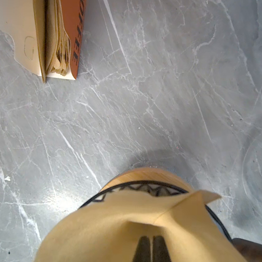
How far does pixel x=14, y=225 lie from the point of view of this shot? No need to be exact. Its depth is about 30 centimeters.
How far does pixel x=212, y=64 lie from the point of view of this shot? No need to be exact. Its depth is about 25 centimeters.
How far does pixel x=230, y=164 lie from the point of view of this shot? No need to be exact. Its depth is about 25 centimeters.
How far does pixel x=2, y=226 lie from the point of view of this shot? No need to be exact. Its depth is about 30 centimeters.
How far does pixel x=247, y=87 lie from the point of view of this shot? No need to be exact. Its depth is about 24 centimeters.
